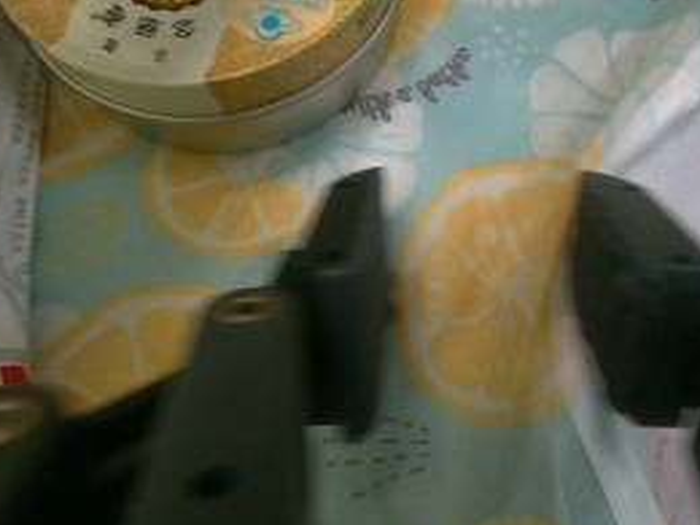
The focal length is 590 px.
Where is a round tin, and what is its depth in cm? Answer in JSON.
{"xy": [230, 49], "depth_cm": 9.2}
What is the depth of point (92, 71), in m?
0.091
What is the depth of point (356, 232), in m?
0.080
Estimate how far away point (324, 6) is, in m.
0.095
